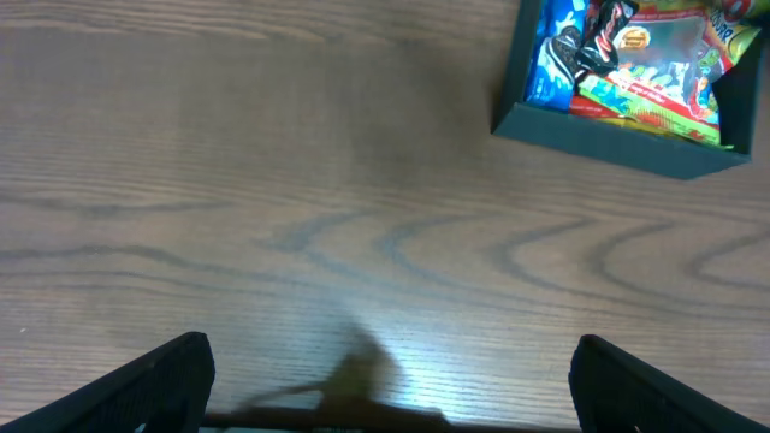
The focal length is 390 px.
Please find the distance between the small dark wrapper and the gripper's fingertips. Answer: 13 in
In this camera frame, is the blue Oreo pack above or below where the gripper is pointing, i.e. should it move up or down? Answer: Up
distance camera the box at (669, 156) Answer: 14 in
Tell me the sideways distance I'd have to cover to line up with the box. Answer: Right 10 in
In gripper-forward terms, how far away is the blue Oreo pack from the tips? Answer: 11 in
How far should the hand move laterally to line up with the blue Oreo pack? Answer: Right 5 in
